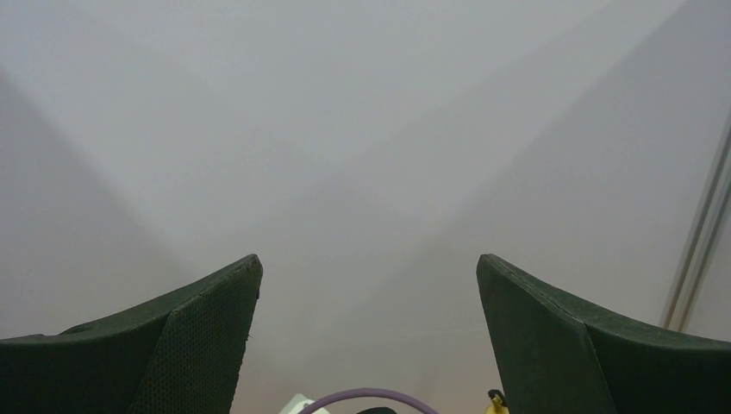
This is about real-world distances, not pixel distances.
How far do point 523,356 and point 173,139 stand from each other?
1.751 feet

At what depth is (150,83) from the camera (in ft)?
1.591

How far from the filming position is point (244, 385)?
0.657m

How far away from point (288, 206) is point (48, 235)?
34.6 cm

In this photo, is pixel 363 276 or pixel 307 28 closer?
pixel 307 28

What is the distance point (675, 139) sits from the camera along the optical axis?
594 millimetres

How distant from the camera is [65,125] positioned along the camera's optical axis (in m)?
0.489

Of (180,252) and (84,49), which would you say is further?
(180,252)

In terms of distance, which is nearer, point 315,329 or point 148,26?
point 148,26

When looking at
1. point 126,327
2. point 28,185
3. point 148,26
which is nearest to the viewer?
point 126,327

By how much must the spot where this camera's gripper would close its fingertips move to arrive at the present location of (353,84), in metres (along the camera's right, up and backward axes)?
(-0.026, 0.193, -0.363)

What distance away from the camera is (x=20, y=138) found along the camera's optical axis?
488 mm

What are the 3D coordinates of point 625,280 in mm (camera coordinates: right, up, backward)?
(470, -130, -683)

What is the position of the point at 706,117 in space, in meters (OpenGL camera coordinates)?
(0.533, 0.148, -0.586)

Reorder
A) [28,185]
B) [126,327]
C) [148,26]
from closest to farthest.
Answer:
[126,327] → [148,26] → [28,185]

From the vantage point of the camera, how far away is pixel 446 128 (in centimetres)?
54.8

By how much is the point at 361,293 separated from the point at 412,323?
111 mm

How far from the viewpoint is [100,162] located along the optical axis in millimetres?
509

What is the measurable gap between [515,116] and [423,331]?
1.289ft

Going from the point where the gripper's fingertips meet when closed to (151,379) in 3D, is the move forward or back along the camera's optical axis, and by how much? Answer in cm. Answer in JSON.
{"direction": "back", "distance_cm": 7.7}

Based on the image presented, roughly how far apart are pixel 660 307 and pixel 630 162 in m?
0.322

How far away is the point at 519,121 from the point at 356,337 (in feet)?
1.461

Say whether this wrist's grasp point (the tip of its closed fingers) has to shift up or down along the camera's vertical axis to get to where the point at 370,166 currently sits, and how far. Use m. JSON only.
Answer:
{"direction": "up", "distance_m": 0.085}

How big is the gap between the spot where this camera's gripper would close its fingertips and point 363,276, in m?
0.474

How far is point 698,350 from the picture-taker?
0.051 metres

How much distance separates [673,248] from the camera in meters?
0.671

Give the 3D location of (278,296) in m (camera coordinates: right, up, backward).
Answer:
(-0.154, -0.140, -0.608)
